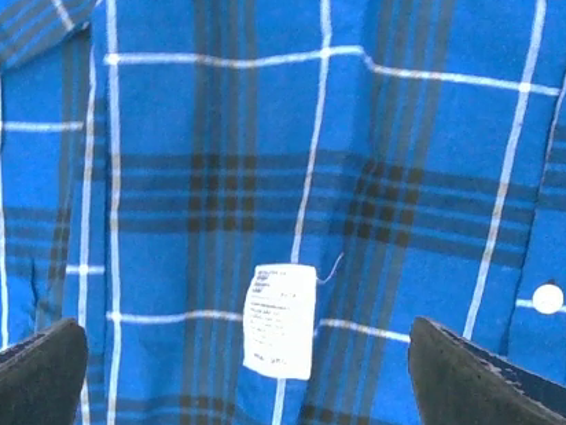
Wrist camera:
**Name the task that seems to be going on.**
Handling a piece of clothing

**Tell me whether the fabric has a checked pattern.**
Yes, the fabric has a checked pattern.

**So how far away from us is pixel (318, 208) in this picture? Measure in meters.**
0.236 metres

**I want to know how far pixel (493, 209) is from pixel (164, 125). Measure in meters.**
0.160 metres

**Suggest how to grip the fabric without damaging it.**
Pinch a fold gently

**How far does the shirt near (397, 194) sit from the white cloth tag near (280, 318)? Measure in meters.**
0.081 metres

